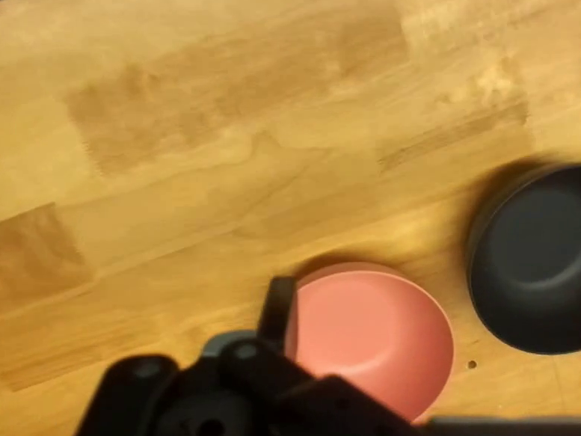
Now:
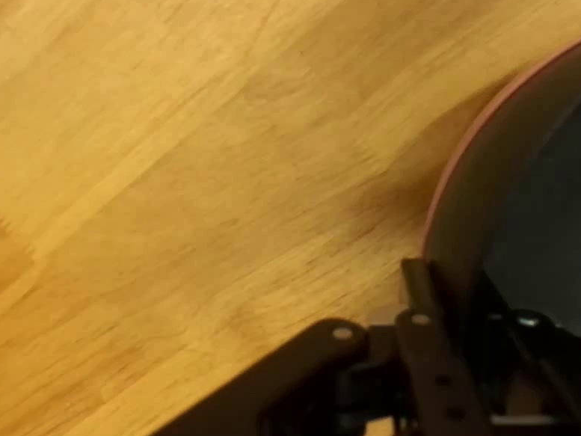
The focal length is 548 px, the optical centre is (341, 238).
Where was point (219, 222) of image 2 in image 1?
[201, 284]
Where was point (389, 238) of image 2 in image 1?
hidden
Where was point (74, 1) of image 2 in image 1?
[165, 171]
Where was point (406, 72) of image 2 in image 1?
[310, 243]
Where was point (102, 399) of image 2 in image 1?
[101, 357]
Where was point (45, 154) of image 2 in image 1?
[121, 231]
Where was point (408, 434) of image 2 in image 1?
on the gripper
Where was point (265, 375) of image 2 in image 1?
on the gripper
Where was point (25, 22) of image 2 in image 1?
[136, 173]
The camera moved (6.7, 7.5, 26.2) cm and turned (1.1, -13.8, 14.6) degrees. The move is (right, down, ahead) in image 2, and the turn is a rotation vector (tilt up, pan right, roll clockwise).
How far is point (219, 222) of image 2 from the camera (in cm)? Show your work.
Same point in image 1: (201, 284)
Lens distortion: small
Corrected for the turn = (201, 284) rotated by (-1.1, 13.8, -14.6) degrees = (351, 310)
Parallax in x = 351 − 219 = 132 px
Pixels from centre = 351 − 341 = 10 px
Depth = (focal length × move right − pixels from centre × move ahead) / parallax = (548 × 6.7 − 10 × 26.2) / 132 = (3671.6 − 262) / 132 = 3409.6 / 132 = 25.8 cm
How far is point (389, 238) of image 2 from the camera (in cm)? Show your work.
Same point in image 1: hidden, so can't triangulate
Depth ≈ 25.6 cm
